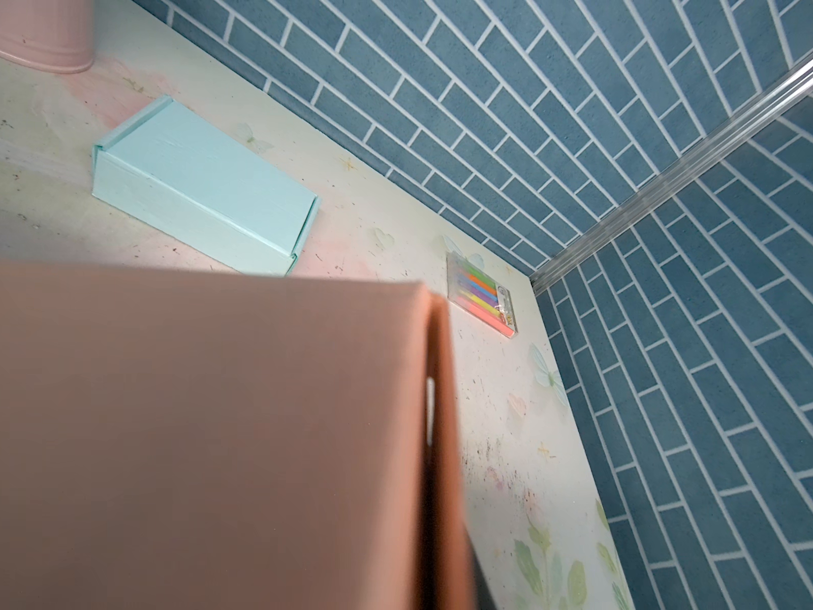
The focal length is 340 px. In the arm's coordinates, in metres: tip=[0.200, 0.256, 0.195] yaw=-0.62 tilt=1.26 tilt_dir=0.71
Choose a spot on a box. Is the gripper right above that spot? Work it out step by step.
Box: pixel (174, 172)
Going straight down, the gripper lands at: (234, 584)
Error right in the image ≈ -0.139 m
Error up in the image ≈ 0.243 m
Image right, in the arm's axes = (cos(yaw), sin(yaw)) = (cos(-0.62), sin(-0.62)) = (0.814, -0.581)
Image up, in the arm's axes = (-sin(yaw), cos(yaw)) = (0.581, 0.814)
Move = error right × image right + error up × image up = -0.139 × (0.814, -0.581) + 0.243 × (0.581, 0.814) = (0.028, 0.279) m
New position = tip + move = (0.200, 0.256) + (0.028, 0.279) = (0.228, 0.535) m
Length of the move = √(0.028² + 0.279²) = 0.280 m
Lined up (within 0.02 m)? 0.280 ≥ 0.02, so no
